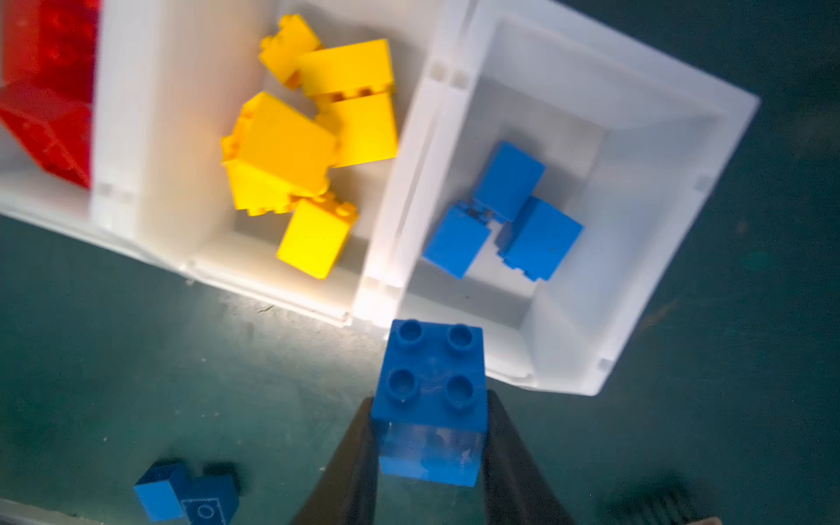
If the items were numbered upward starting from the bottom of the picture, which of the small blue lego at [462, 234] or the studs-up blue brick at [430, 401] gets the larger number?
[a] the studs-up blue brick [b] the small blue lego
[b] the small blue lego
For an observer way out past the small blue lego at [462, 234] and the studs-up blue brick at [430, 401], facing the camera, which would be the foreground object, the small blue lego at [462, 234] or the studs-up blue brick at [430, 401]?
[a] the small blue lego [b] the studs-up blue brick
[a] the small blue lego
